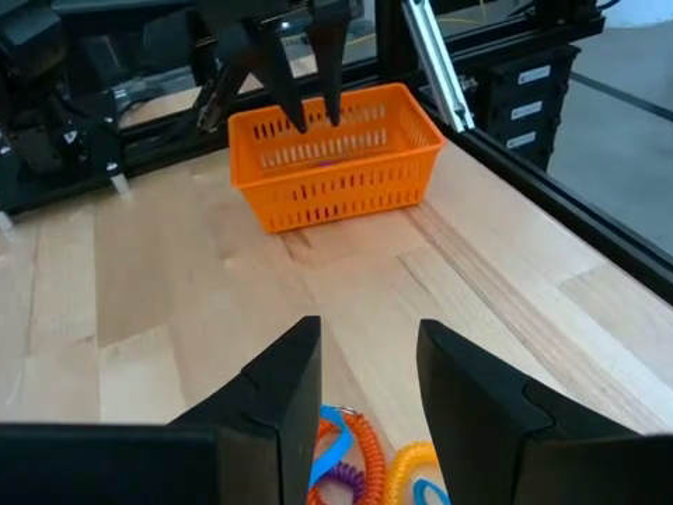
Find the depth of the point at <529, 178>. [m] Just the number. 0.35
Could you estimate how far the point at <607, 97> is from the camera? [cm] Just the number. 178
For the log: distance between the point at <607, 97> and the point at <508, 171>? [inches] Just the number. 70
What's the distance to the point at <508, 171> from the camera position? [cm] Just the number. 37
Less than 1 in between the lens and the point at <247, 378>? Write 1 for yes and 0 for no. 0
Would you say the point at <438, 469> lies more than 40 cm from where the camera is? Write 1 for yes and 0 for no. 0
